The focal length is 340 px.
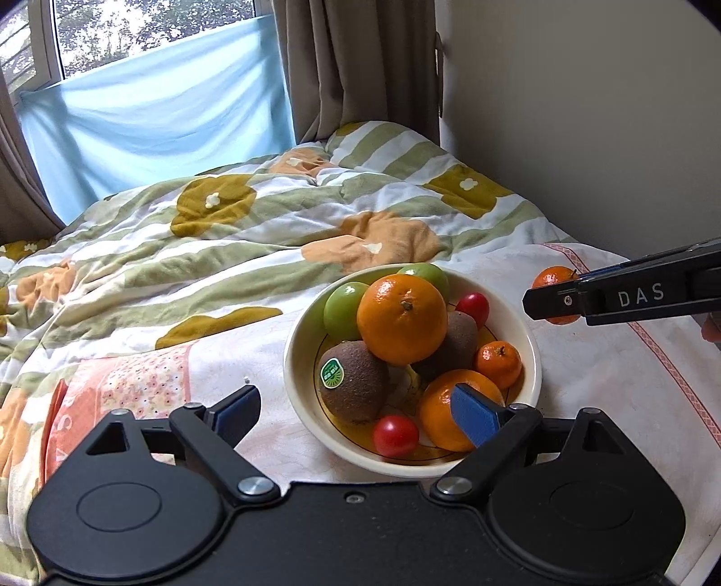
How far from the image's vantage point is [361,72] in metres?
0.956

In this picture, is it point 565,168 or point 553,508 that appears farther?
point 565,168

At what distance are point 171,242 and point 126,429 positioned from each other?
2.714 ft

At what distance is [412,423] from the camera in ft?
0.693

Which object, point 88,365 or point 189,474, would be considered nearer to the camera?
point 189,474

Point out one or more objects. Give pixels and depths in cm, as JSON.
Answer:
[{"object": "large orange", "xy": [402, 318], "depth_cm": 20.7}, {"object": "stickered kiwi", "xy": [354, 388], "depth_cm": 22.0}, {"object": "white cloth", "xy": [600, 383], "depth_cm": 24.6}, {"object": "flowered quilt", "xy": [253, 226], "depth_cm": 75.1}, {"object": "small mandarin", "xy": [498, 364], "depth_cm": 23.3}, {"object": "red tomato", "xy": [395, 436], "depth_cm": 20.3}]

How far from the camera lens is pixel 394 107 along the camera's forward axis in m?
1.173

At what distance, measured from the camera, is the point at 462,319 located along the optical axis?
25.8 centimetres

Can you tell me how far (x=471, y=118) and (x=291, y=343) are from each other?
48.15 inches

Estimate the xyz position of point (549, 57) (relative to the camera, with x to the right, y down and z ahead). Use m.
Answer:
(0.563, -0.737, 0.630)

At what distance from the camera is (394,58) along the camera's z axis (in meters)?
1.022

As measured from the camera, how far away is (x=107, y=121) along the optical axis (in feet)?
3.021

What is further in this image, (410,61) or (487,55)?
(410,61)

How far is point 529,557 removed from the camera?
0.038 metres

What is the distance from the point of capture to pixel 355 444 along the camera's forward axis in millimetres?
225

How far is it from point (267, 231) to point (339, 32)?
0.763 m

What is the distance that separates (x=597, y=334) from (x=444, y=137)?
1.267 m

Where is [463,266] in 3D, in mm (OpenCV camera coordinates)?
(127, -55, 376)
